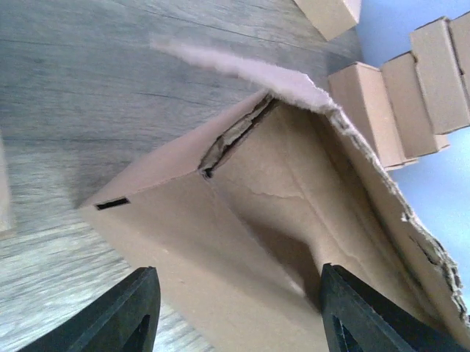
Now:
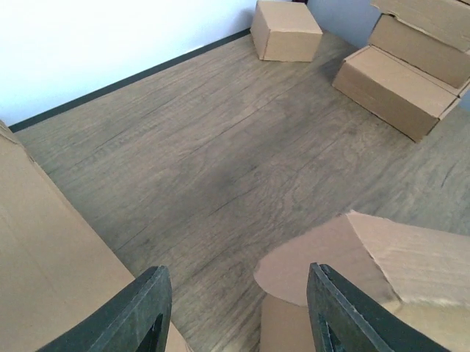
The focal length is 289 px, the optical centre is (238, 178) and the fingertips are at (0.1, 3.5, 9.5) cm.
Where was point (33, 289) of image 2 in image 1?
out of view
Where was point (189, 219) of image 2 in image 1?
[111, 78]
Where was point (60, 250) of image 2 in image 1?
out of view
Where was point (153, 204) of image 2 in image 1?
[78, 29]
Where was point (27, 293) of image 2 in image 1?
out of view
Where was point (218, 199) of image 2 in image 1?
[159, 86]
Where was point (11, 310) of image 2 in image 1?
out of view
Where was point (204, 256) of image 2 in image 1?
[101, 129]
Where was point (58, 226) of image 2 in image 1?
out of view
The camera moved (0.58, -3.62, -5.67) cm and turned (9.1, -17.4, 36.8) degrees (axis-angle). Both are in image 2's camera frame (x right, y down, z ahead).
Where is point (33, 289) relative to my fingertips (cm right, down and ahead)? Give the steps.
Match in image 1: out of view, so can't triangulate
Depth ≈ 26.3 cm
Right of the camera ≈ -18.9 cm
Down from the camera ≈ 10.3 cm
Offset = (right, down, depth) - fingertips = (-18.9, 10.3, 26.3) - (0.1, 3.5, 9.5) = (-19.0, 6.8, 16.8) cm
Between the fingers? no
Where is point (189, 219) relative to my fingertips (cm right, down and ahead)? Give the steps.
Match in image 1: (111, 78)
Lens distortion: small
Without the rotation = (111, 78) rotated by (-9.1, 17.4, -36.8) degrees = (186, 190)
Shift in y = 190 - 219 = -29 px
Pixels from centre = 190 - 178 = 12 px
Depth = (focal length · move down - pixels from centre · move ahead) / shift = (289 · (-3.62) - 12 · (-5.67)) / (-29) = (-1046.18 - (-68.04)) / (-29) = -978.14 / (-29) = 33.7 cm
Right of the camera = (x - centre x) · depth / focal length = (189 - 238) · 33.7 / 289 = -5.7 cm
Down from the camera = (y - centre y) · depth / focal length = (219 - 178) · 33.7 / 289 = 4.8 cm
Offset = (right, down, depth) - fingertips = (-5.7, 4.8, 33.7) - (0.1, 3.5, 9.5) = (-5.8, 1.3, 24.2) cm
Between the fingers? no
